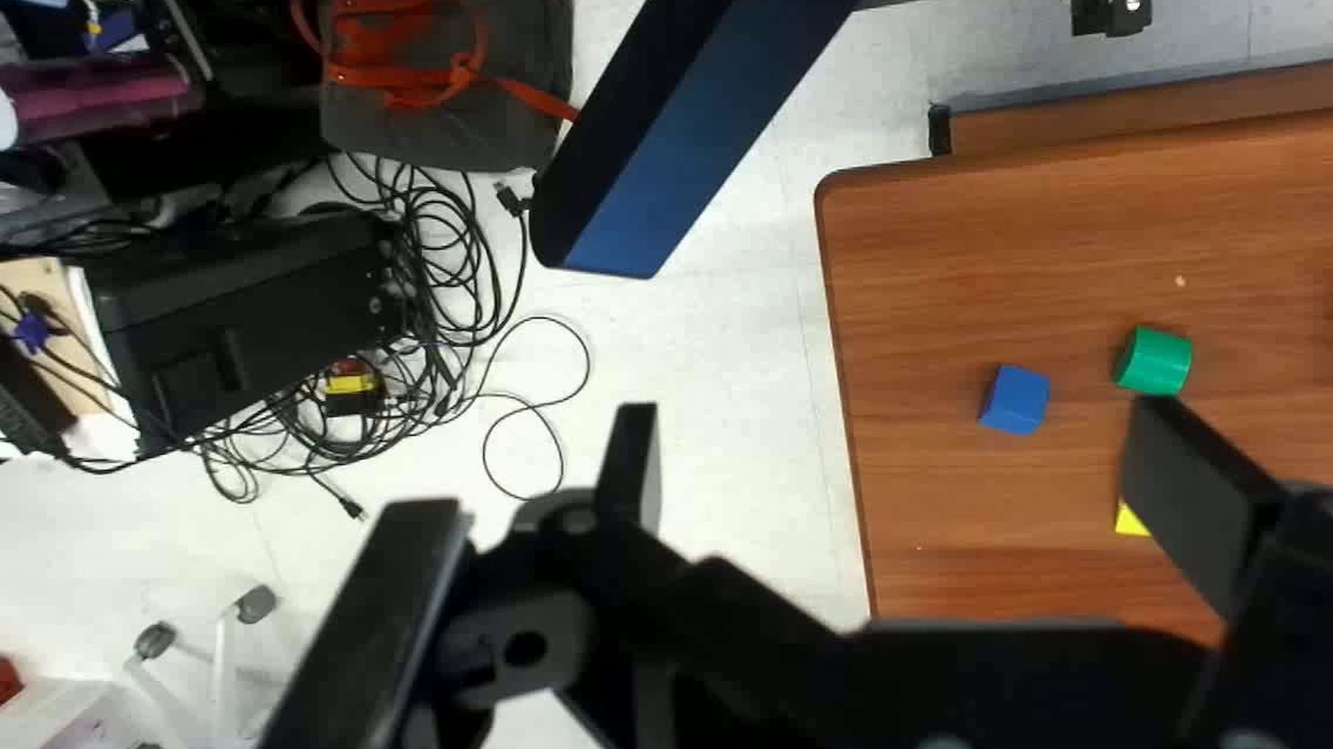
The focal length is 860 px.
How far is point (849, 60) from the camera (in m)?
1.267
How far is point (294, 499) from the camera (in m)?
1.849
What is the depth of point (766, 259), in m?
1.398
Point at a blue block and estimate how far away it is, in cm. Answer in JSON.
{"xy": [1013, 412], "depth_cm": 50.8}
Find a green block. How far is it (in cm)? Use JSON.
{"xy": [1154, 361], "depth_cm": 47.8}
